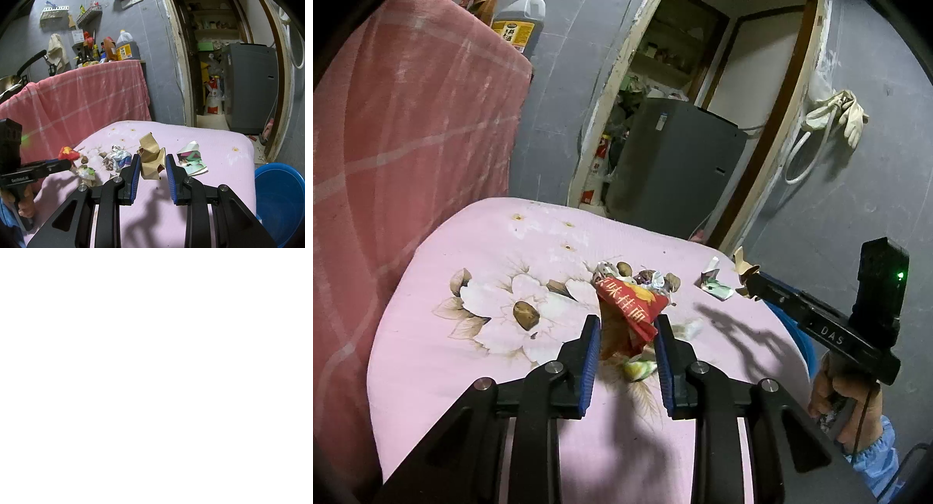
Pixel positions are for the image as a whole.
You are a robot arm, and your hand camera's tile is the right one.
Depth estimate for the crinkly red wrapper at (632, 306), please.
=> Somewhere near 4.1 inches.
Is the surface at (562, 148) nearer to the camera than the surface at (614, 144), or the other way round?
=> The surface at (562, 148) sits closer.
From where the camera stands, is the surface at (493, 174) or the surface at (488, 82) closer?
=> Closer: the surface at (488, 82)
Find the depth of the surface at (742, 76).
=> 44.1 inches.
